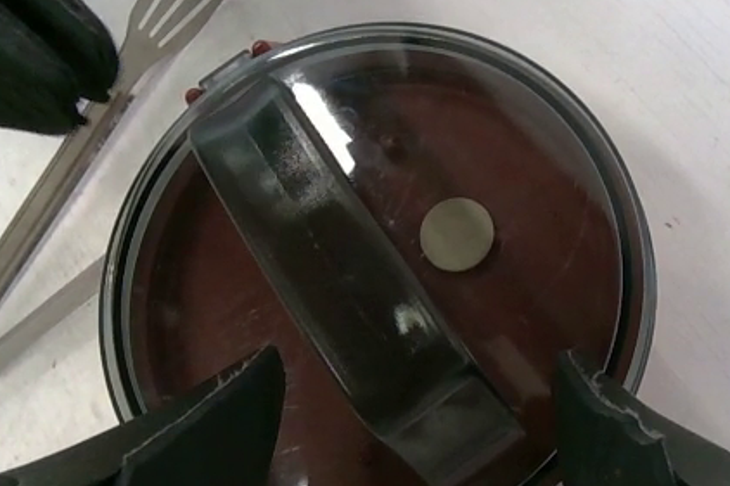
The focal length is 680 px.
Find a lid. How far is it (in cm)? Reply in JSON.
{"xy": [419, 222], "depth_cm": 18.8}
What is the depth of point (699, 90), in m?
0.321
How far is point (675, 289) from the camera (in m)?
0.301
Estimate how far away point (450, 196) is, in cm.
18.7
